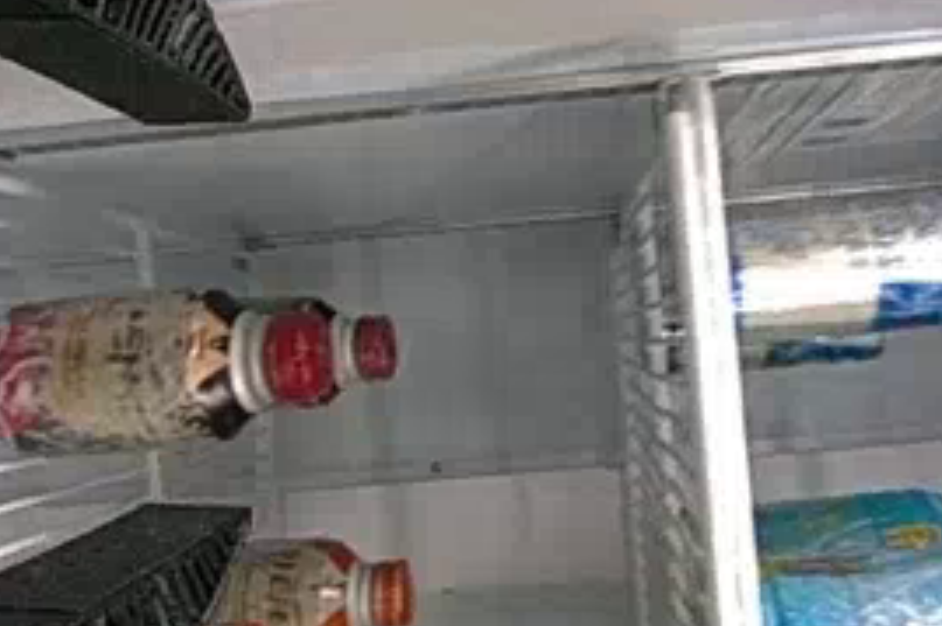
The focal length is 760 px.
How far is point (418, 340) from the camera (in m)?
0.595
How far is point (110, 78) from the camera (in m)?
0.147
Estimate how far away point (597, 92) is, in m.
0.288
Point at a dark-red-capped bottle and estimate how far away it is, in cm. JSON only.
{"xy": [106, 372], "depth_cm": 28.5}
